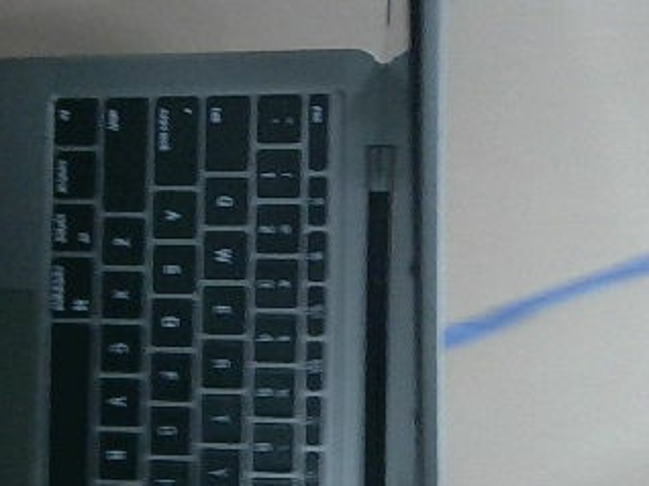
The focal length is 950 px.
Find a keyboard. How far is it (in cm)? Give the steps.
Pixel: (188, 225)
Edge pixels: (50, 420), (327, 425)
Apparent span = √((327 − 50)² + (425 − 420)²) = 277 px
Actual span ≈ 8.4 cm
Depth = focal length × actual span / apparent span = 950 × 8.4 / 277 = 28.8 cm
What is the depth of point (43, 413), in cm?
28.3
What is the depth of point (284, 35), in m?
0.397
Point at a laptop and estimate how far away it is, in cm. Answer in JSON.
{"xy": [125, 342], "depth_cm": 28.0}
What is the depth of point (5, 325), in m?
0.286
